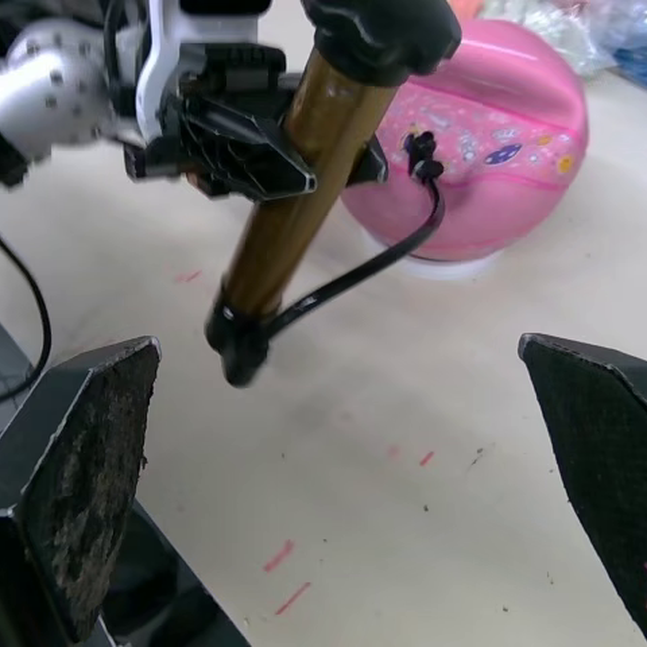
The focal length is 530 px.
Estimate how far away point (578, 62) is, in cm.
52.8
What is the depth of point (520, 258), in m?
0.40
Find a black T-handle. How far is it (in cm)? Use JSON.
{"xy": [379, 41], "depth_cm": 13.7}
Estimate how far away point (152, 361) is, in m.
0.10
